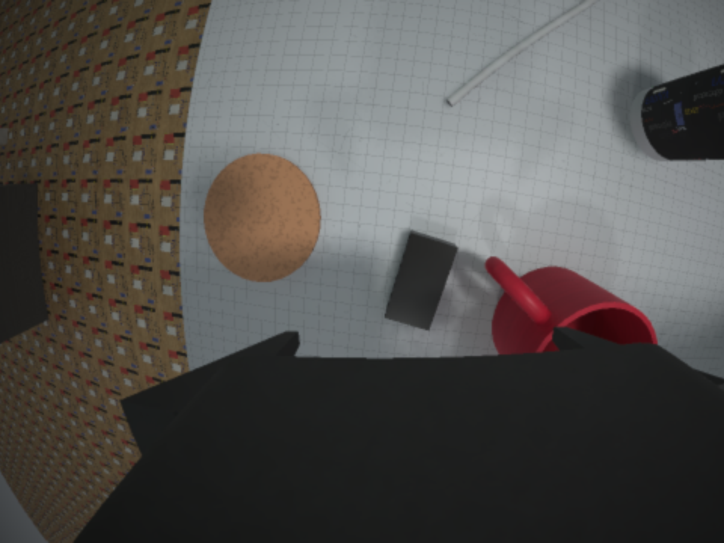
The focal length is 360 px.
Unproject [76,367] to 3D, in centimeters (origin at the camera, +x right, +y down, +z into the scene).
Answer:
(-149.9, 48.1, 141.2)

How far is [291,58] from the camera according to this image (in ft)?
0.689

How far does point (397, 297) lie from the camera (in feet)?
0.726

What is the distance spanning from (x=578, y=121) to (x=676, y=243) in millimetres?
127

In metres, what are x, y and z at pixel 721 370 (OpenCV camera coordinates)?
(0.350, 0.101, 0.214)

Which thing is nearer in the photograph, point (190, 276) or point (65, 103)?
point (190, 276)

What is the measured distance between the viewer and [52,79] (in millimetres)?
1084

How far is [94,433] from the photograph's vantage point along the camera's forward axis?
152.4cm

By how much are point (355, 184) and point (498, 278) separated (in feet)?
0.357

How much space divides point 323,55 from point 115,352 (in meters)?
1.640

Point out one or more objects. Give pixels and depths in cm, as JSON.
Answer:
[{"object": "block", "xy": [420, 279], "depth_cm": 21.7}, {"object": "coaster", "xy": [261, 217], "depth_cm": 23.4}, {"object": "mug", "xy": [561, 309], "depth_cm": 15.6}]

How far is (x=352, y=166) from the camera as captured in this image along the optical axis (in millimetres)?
222

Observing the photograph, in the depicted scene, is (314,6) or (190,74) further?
(190,74)

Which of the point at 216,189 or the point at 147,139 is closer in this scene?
the point at 216,189

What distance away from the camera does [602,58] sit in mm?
178

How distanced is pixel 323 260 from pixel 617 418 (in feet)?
0.710

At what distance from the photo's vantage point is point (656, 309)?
213 mm

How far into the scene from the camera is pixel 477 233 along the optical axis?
0.221m
